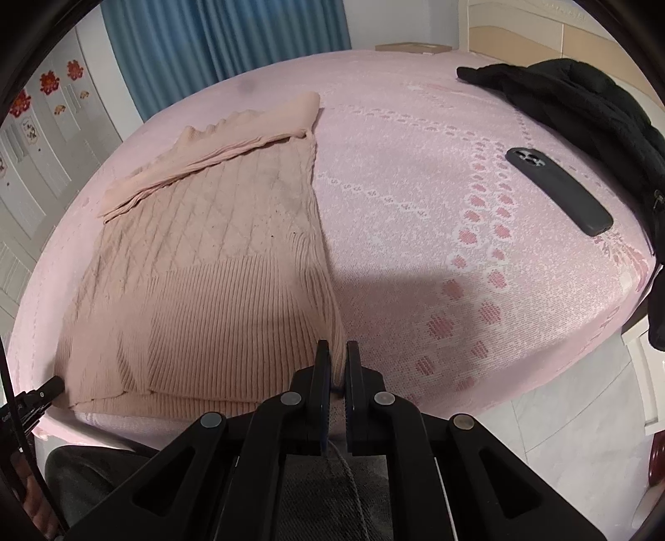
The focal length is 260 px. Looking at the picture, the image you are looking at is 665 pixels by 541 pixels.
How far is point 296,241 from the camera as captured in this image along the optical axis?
0.167m

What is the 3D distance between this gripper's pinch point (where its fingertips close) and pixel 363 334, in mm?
17

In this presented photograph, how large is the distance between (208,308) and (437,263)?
5.83 inches

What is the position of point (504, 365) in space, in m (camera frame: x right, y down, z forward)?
(0.094, 0.045, 0.116)

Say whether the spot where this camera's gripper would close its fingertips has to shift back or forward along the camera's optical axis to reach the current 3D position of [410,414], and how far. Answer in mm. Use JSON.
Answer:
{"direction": "back", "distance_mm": 63}

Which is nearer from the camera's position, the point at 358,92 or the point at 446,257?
the point at 446,257

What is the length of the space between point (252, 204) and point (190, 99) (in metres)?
1.290

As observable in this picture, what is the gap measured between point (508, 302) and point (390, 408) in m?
0.112

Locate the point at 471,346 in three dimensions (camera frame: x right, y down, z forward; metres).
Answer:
(0.073, 0.034, 0.124)

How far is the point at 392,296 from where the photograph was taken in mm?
147

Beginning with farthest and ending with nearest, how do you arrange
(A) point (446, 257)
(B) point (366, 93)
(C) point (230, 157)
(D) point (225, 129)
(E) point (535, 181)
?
(B) point (366, 93)
(D) point (225, 129)
(C) point (230, 157)
(E) point (535, 181)
(A) point (446, 257)

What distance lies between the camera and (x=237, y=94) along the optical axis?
0.604 metres

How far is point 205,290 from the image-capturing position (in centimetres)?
15.6

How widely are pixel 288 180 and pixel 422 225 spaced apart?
0.132 metres

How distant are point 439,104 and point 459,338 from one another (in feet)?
1.373

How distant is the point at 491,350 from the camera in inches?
4.75

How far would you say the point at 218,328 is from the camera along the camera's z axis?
0.139m

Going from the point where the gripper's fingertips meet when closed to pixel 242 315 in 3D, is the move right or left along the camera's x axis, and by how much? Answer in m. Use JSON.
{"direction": "left", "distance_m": 0.056}

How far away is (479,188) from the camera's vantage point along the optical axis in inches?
7.68

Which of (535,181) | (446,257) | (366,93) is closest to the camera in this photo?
(446,257)

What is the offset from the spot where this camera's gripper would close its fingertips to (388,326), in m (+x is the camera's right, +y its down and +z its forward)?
(0.027, -0.013, 0.008)

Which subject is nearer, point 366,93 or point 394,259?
point 394,259

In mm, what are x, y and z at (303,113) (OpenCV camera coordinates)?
(-47, -234, 296)

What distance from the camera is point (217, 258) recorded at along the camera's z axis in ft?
0.569

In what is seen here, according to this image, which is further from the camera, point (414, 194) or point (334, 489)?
point (414, 194)

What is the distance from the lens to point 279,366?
4.75 inches

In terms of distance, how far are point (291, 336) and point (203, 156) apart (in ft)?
0.971
